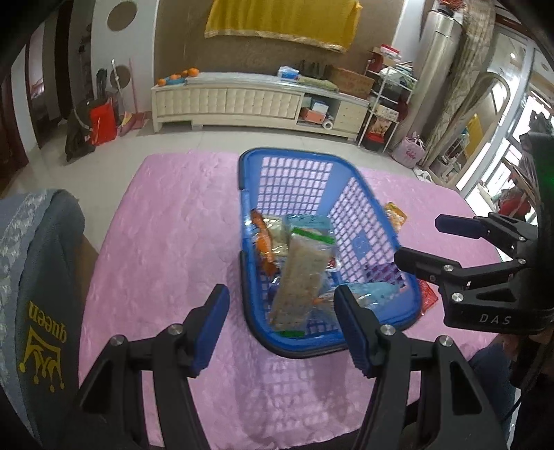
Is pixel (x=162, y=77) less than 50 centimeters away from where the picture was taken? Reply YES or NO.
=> NO
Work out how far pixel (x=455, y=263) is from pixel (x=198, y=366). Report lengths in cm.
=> Just about 15 centimeters.
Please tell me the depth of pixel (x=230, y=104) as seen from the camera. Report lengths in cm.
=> Looks like 132 centimeters.
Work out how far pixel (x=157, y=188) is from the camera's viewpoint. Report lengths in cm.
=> Roughly 37 centimeters.
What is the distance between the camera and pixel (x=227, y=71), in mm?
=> It's roughly 1365 millimeters from the lens.
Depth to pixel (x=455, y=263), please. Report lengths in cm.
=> Roughly 10 centimeters from the viewpoint.
